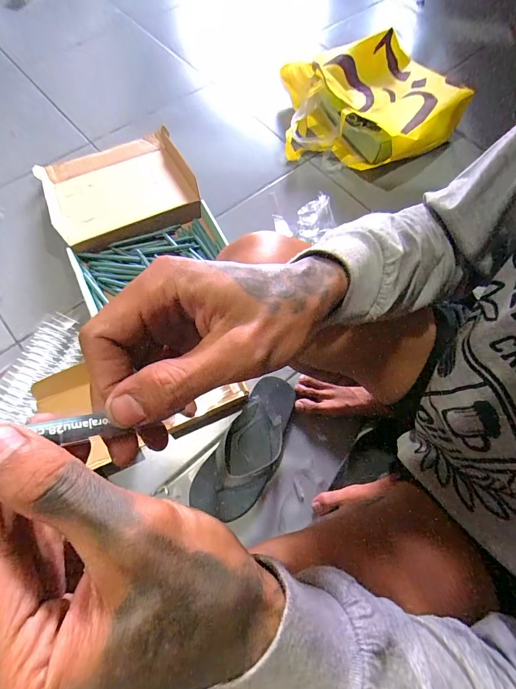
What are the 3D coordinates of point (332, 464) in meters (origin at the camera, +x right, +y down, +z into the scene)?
(0.131, 0.210, 0.591)

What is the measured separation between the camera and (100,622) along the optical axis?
104 mm

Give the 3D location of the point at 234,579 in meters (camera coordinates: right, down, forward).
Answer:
(-0.009, 0.088, 0.126)

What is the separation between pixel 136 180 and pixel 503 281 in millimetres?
812

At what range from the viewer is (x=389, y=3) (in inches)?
44.89

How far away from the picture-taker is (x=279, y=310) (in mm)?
159

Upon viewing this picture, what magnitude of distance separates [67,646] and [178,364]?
0.096m

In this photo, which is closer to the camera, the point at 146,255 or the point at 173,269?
the point at 173,269

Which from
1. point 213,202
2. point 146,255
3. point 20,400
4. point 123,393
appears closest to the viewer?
point 123,393

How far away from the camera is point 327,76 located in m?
0.820

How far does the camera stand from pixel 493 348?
0.271 metres

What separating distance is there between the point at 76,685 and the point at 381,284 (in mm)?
242

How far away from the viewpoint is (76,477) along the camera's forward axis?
115 millimetres

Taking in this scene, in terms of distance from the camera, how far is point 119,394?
147mm

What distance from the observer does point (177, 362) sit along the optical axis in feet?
0.481

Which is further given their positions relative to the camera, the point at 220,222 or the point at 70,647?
the point at 220,222

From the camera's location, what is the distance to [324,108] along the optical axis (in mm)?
796

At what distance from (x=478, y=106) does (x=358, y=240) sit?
0.923 meters

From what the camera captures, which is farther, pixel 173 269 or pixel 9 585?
pixel 173 269

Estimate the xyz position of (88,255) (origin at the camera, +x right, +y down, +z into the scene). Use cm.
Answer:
(-35.0, -18.4, 69.3)

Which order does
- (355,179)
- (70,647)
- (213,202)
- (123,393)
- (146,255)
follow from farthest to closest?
(213,202) > (355,179) > (146,255) > (123,393) > (70,647)

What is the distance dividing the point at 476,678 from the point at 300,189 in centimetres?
86.7

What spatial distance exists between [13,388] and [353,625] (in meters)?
0.677
